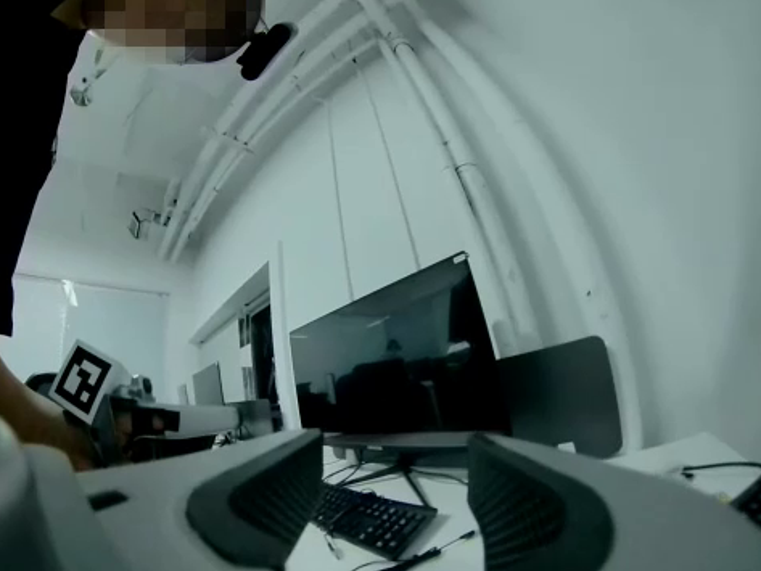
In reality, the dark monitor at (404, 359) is 31.5 cm wide.
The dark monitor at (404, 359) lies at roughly 50.1 cm from the camera.
